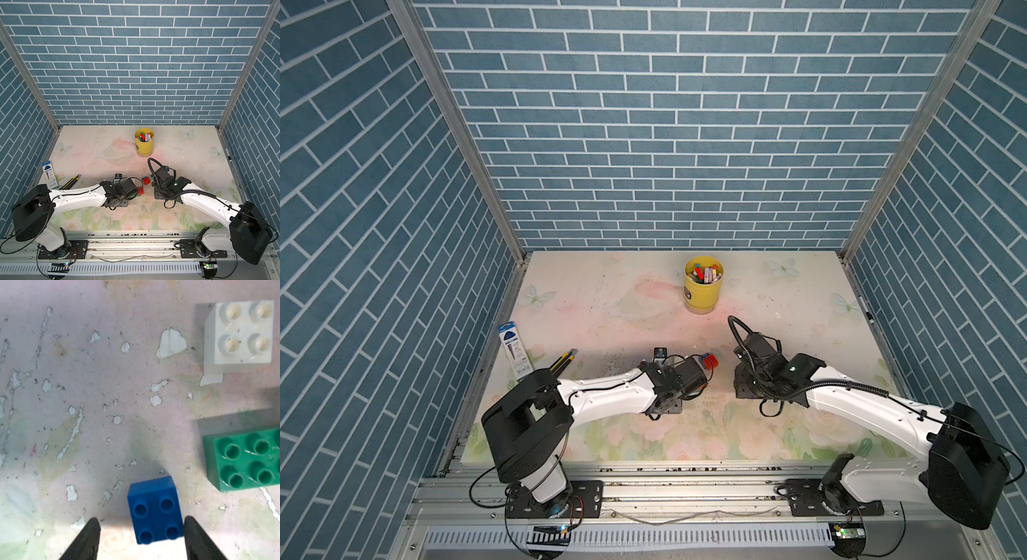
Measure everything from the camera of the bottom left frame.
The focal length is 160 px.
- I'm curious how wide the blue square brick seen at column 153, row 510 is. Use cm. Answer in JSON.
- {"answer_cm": 2.9}
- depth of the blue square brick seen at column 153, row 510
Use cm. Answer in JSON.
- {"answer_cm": 9.3}
